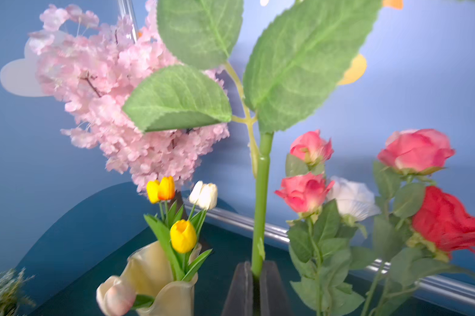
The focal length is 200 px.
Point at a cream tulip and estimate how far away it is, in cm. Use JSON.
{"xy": [115, 292], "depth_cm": 22.0}
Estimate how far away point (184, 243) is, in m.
0.288
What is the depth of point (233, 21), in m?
0.080
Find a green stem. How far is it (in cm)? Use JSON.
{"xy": [266, 137], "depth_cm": 7.9}
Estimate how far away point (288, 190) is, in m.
0.284
